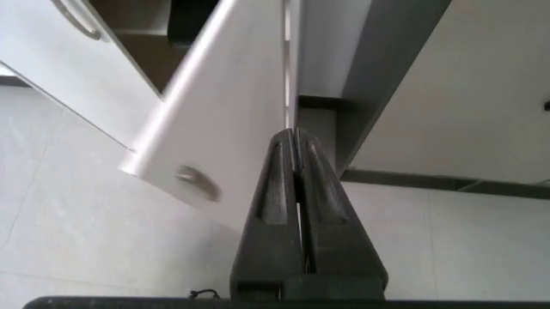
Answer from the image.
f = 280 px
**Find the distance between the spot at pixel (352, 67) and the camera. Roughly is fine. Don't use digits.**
nine hundred fifteen millimetres

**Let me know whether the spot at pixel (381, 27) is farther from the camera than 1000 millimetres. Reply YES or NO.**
NO

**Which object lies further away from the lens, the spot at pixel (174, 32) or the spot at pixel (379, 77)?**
the spot at pixel (379, 77)

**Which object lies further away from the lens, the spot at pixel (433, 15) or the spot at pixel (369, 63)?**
the spot at pixel (369, 63)

